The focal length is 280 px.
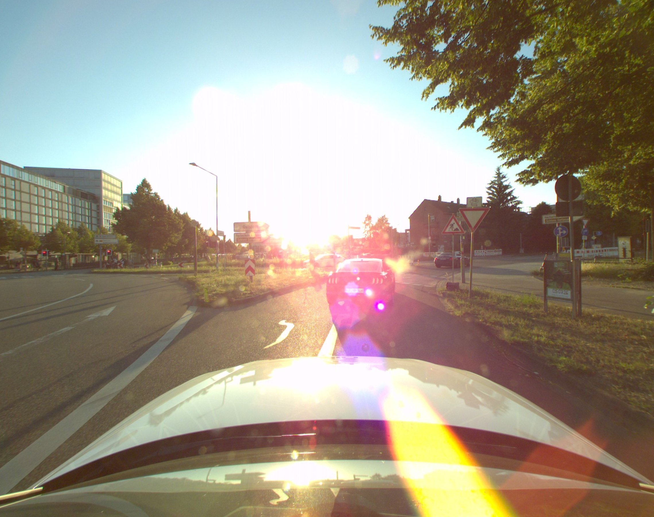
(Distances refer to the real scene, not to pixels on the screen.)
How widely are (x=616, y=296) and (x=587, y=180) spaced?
16.9ft

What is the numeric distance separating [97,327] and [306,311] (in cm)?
476

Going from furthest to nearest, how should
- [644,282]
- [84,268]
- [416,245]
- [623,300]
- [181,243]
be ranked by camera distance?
1. [416,245]
2. [181,243]
3. [84,268]
4. [644,282]
5. [623,300]

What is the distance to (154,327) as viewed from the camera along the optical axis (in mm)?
6355

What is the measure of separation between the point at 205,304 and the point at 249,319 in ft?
7.94

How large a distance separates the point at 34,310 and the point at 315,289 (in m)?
9.19

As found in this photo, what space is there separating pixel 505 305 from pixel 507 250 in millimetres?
59189

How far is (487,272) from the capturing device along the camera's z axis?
768 inches

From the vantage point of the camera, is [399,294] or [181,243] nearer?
[399,294]

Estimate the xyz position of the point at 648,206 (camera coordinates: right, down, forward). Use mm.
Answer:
(13362, -2154, 11336)

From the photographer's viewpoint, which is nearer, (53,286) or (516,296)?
(516,296)

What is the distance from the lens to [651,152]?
5118 millimetres

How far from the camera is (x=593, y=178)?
434 inches

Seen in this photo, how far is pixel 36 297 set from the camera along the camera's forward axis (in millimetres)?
11717

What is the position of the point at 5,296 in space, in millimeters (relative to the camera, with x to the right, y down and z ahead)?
(-13881, 1586, 12295)

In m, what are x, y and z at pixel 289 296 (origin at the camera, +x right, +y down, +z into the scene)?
(-1.44, 1.41, 10.80)

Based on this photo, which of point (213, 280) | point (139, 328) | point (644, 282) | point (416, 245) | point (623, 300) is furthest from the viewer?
point (416, 245)

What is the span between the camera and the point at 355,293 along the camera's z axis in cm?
728

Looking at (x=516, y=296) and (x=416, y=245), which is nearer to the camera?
(x=516, y=296)

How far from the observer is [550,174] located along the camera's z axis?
19.8 ft

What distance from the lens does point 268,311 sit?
315 inches

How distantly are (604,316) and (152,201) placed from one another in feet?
181

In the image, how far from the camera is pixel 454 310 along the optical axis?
6.97 m
